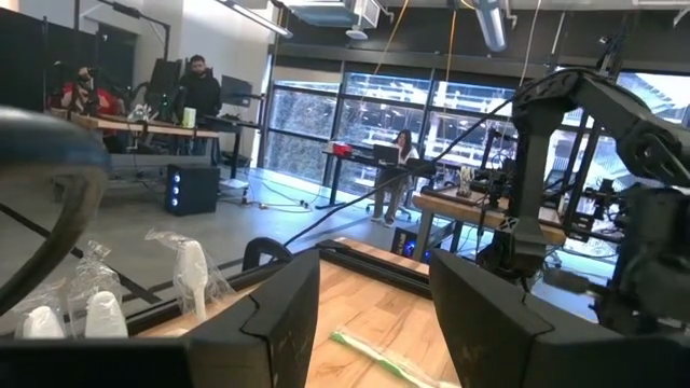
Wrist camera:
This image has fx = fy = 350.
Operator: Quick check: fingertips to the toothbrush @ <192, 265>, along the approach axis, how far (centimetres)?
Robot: Approx. 9.4 cm.
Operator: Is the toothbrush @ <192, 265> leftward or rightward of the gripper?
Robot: Left.
